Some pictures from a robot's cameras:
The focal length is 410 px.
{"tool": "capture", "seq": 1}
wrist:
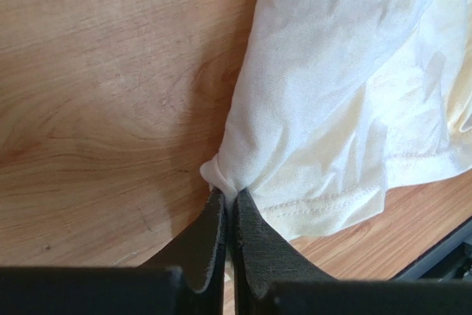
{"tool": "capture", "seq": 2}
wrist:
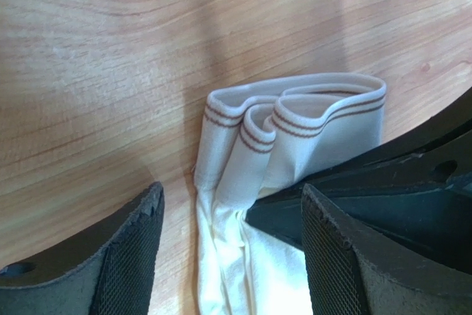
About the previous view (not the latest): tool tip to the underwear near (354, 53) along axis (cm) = 4.4
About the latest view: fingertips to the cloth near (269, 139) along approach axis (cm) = 1.2
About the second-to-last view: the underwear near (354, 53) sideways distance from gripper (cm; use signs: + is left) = -4.6
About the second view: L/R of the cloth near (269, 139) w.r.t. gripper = right
